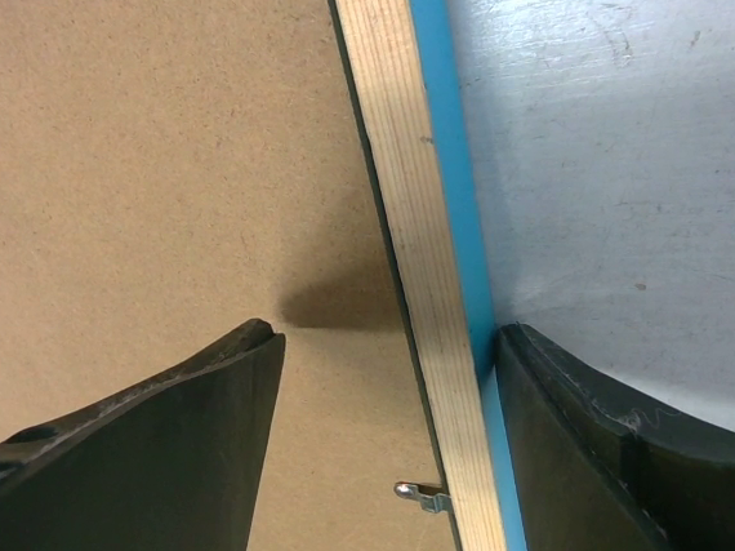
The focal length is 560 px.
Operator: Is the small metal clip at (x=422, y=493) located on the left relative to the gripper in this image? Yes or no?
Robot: no
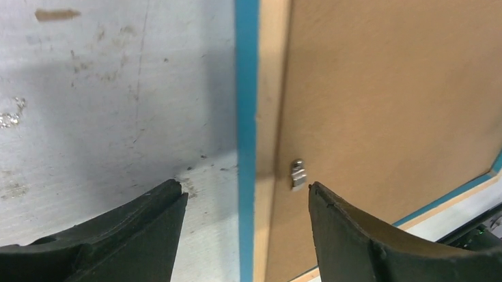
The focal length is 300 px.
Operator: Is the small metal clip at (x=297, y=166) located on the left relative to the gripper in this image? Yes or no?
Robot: no
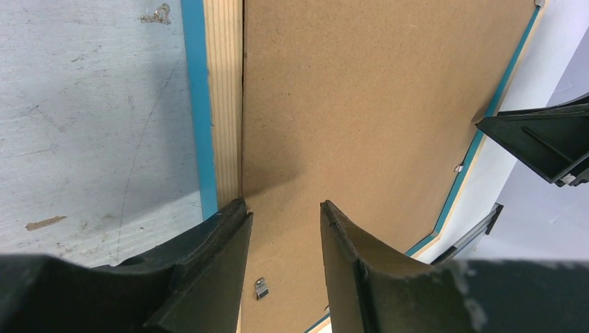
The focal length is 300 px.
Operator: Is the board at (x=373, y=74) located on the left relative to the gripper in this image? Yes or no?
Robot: no
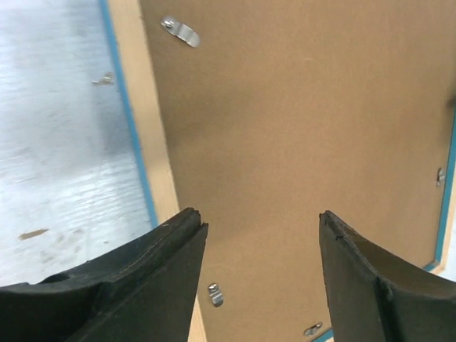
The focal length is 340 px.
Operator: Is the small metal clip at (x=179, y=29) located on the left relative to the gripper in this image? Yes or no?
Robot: yes
